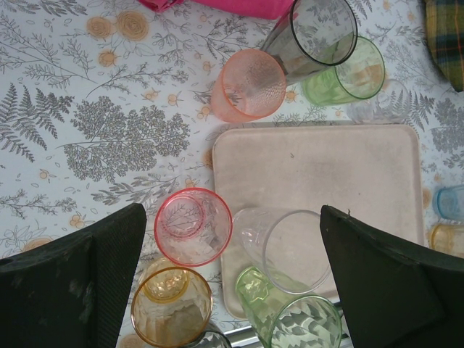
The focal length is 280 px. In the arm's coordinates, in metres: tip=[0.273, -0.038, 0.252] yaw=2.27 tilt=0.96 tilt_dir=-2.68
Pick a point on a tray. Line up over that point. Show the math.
Tray: pixel (359, 170)
Spot straight below the gripper: (177, 197)
Gap right in the picture ~ 0.302 m
Gap up in the picture ~ 0.042 m
Picture right, in the arm's axes = (cos(yaw), sin(yaw)) = (cos(2.27), sin(2.27)) = (-0.644, 0.765)
Picture up, in the arm's axes = (-sin(yaw), cos(yaw)) = (-0.765, -0.644)
Move = gap right * picture right + gap up * picture up = 0.302 * (-0.644, 0.765) + 0.042 * (-0.765, -0.644) = (-0.227, 0.204) m
Goal = tip + move = (0.273, -0.038) + (-0.227, 0.204) = (0.046, 0.166) m
Distance to move = sqrt((-0.227)**2 + 0.204**2) = 0.305 m
Lined up before the move (within 0.02 m)? 0.305 >= 0.02, so no
